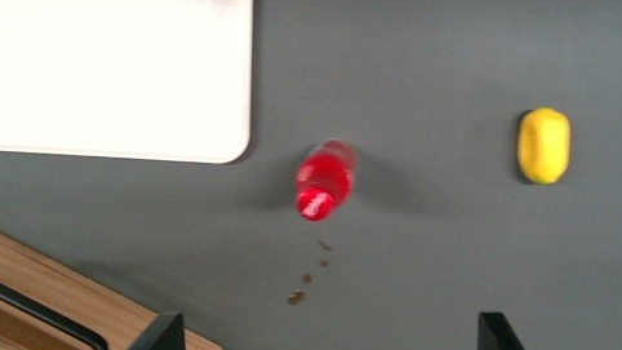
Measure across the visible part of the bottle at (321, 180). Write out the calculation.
Actual span ≈ 5.1 cm
Edges: (296, 180), (352, 180)
Apparent span = 352 - 296 = 56 px
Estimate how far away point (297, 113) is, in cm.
55.6
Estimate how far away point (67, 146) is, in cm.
56.1
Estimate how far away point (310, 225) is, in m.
0.576
